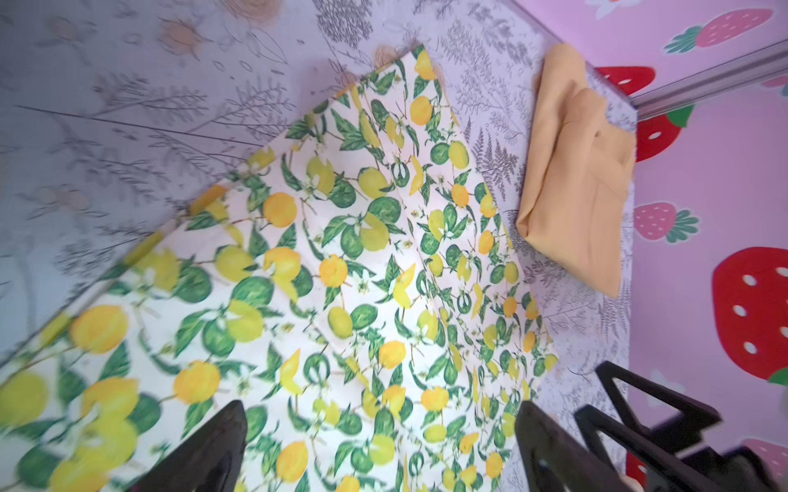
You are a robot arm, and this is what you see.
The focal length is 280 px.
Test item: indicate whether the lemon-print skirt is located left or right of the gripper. Left, I think.
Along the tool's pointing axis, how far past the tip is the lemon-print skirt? 10.7 cm along the approach axis.
